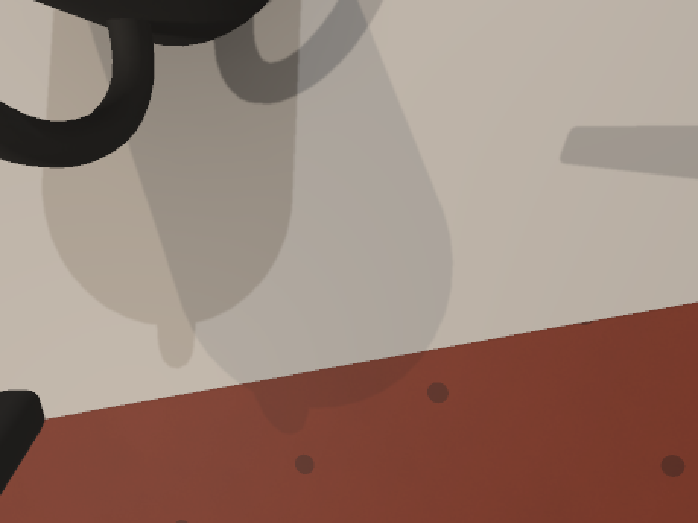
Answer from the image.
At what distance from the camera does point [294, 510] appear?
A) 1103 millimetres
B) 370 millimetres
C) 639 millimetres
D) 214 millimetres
D
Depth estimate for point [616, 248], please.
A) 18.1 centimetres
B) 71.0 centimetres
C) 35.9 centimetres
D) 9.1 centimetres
A
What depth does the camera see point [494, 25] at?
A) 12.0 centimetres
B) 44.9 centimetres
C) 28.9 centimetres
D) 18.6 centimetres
D
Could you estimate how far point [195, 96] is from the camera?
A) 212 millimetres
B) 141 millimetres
A
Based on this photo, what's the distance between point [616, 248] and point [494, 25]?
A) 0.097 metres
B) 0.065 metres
B
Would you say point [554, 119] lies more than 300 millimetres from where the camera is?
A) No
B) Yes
A
